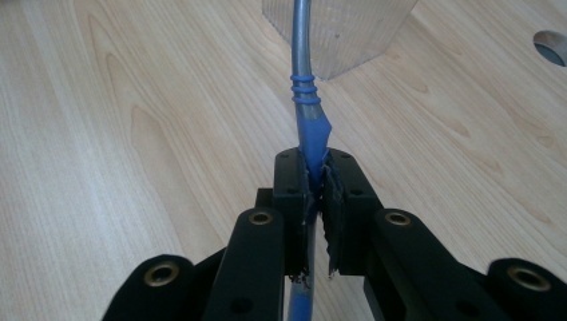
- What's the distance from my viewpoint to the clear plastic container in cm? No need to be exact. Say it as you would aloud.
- Twenty-one centimetres.
